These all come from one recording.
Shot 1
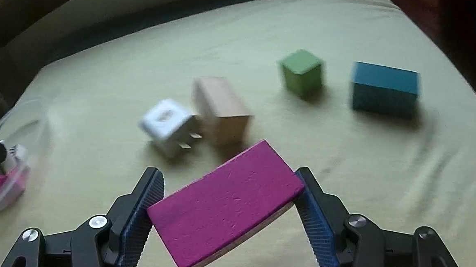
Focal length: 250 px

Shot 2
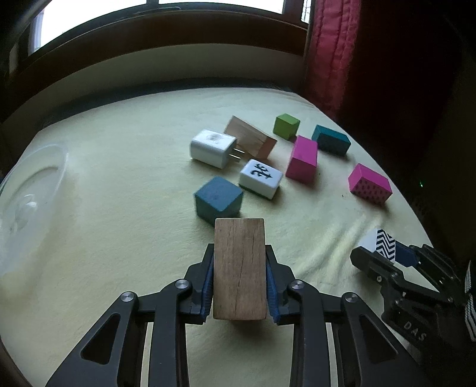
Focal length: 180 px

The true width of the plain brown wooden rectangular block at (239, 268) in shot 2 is 2.8 centimetres.
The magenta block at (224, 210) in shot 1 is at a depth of 8.3 centimetres.
